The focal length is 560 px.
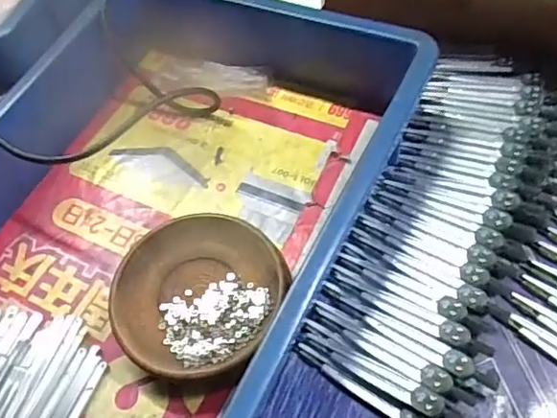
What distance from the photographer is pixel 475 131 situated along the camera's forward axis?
0.434 meters

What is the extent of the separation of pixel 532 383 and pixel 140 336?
0.245 metres

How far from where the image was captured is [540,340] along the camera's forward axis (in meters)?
0.355

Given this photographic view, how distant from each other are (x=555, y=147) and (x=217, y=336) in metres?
0.282

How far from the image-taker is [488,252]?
1.219 ft

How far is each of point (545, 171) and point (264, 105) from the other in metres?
0.226

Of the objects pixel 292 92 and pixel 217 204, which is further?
pixel 292 92

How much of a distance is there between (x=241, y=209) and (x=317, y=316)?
104 millimetres

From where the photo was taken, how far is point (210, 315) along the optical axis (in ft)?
1.207

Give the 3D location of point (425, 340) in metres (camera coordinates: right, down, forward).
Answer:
(0.092, 0.083, 0.355)

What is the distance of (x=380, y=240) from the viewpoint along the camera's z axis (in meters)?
0.401

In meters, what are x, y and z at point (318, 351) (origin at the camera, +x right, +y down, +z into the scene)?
(0.026, 0.093, 0.367)

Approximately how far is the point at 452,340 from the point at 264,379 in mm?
127

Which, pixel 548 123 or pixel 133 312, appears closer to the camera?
pixel 133 312

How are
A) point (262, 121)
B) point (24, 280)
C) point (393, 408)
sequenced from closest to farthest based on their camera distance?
point (393, 408) < point (24, 280) < point (262, 121)

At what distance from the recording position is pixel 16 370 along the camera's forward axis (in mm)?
370

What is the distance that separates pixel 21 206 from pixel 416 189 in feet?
1.031

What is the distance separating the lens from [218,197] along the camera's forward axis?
0.439 meters

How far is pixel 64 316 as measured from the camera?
398 millimetres

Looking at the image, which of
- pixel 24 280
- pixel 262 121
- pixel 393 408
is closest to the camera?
pixel 393 408

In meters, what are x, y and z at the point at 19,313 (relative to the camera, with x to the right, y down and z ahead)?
(-0.183, 0.074, 0.395)

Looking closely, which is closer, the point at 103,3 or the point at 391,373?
the point at 391,373

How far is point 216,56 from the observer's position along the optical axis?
0.498 metres
